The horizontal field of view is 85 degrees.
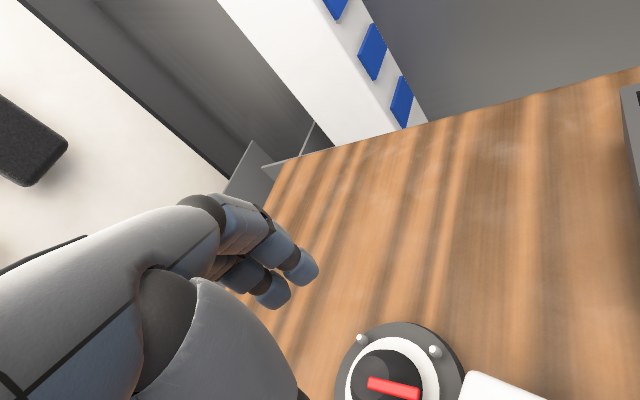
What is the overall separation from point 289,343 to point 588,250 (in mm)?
273

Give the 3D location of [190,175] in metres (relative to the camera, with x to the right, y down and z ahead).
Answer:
(-0.609, -0.115, 1.638)

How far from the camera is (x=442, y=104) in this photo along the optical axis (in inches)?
52.94

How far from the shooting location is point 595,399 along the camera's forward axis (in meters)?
0.20

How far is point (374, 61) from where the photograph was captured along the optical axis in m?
1.01

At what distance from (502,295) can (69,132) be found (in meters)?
1.51

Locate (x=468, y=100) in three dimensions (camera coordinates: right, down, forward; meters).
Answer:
(0.552, -0.370, 1.295)

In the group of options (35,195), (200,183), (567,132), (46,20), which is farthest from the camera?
(200,183)

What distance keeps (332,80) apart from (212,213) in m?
0.97

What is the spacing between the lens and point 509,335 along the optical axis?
0.811ft

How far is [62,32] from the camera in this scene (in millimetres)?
1322

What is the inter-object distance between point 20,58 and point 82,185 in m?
0.47

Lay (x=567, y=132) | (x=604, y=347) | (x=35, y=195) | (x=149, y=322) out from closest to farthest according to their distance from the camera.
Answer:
(x=149, y=322)
(x=604, y=347)
(x=567, y=132)
(x=35, y=195)

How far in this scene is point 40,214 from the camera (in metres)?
1.19

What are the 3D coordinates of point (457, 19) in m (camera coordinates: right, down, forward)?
(0.424, -0.557, 1.075)

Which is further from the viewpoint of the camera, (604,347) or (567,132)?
(567,132)

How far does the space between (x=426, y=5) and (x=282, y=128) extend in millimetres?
888

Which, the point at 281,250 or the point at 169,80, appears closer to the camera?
the point at 281,250

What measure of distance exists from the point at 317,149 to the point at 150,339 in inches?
55.42

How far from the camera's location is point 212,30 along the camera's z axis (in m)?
1.39

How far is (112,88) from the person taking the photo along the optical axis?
4.648 ft

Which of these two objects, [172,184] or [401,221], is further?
[172,184]

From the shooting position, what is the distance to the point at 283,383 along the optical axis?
7.6 centimetres
